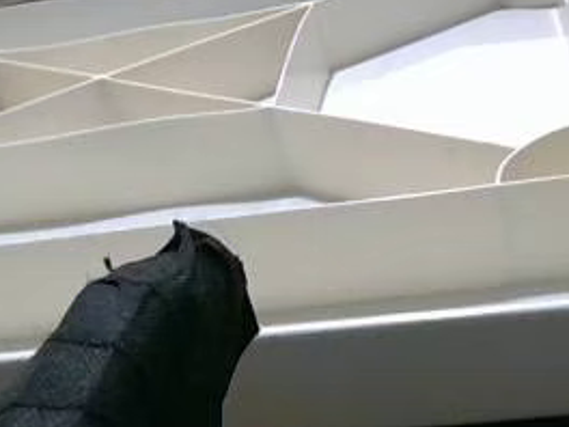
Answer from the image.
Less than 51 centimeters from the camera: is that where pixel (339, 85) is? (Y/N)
Y
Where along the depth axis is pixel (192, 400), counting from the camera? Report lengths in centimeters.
About 9.0 centimeters
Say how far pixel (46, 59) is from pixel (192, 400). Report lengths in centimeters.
About 32.2 centimeters
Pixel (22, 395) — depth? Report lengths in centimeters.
About 7.4 centimeters
